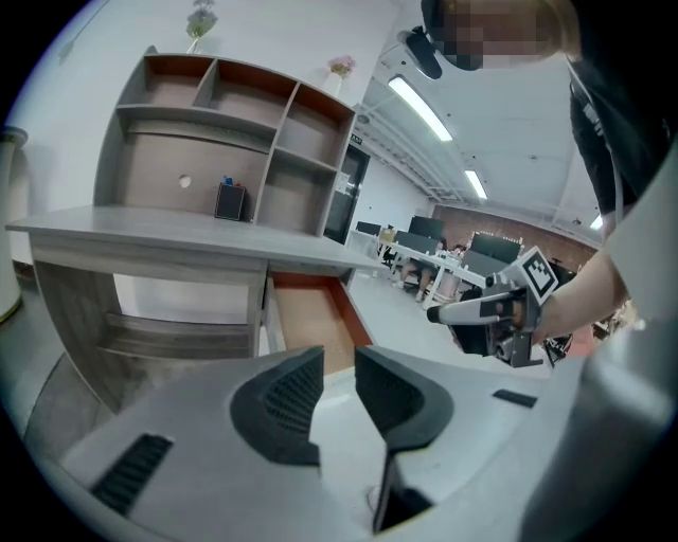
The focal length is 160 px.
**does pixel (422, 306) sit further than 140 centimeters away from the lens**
Yes

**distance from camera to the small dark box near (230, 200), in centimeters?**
40.9 centimeters

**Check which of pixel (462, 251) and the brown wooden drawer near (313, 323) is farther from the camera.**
Pixel (462, 251)

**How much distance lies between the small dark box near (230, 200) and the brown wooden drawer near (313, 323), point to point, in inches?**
17.2 inches

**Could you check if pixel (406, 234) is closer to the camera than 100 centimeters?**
No

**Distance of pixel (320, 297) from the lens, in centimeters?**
38.2 centimeters

